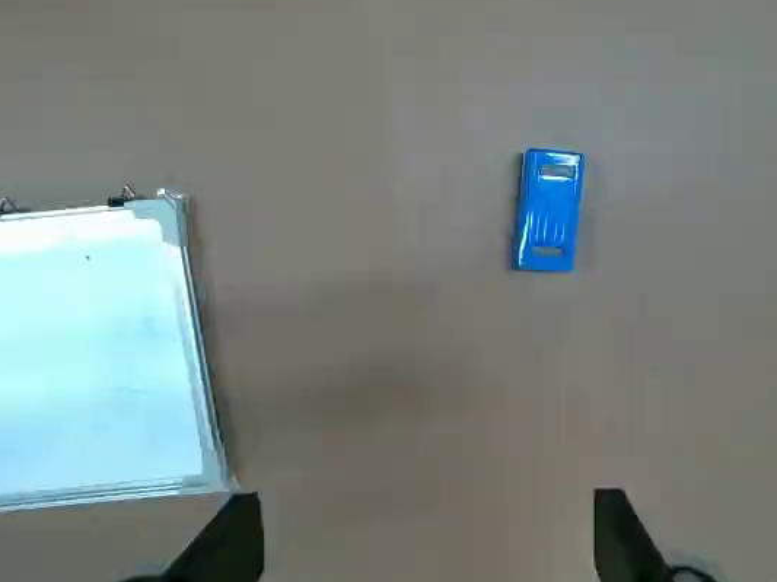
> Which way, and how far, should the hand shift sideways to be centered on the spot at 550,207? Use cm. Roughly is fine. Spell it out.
Right by eight centimetres.
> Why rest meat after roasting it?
Resting lets the juices settle, so less is lost when the meat is cut.
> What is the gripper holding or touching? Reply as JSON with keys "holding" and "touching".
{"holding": null, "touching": null}
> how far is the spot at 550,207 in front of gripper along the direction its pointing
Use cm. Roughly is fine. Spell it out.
Thirty-seven centimetres.
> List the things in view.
Whiteboard, blue object, gripper fingers, plain brownish surface
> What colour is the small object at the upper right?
It is bright blue.
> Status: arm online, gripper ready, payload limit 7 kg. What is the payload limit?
The payload limit is 7 kg.
